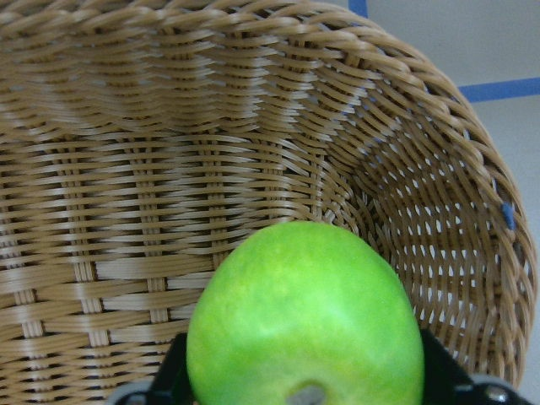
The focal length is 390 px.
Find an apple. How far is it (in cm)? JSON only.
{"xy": [302, 321], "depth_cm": 11.9}
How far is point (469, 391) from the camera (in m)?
0.111
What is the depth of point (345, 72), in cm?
16.0
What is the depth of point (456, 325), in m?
0.185
